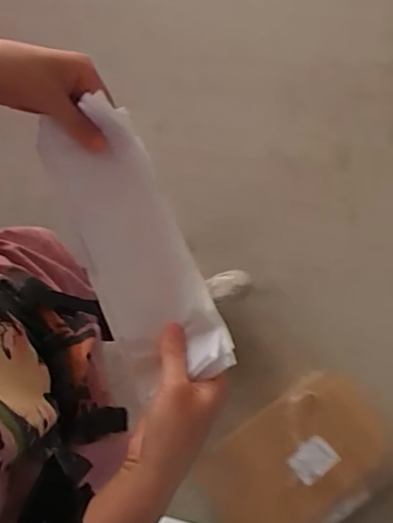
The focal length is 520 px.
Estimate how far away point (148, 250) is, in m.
0.402
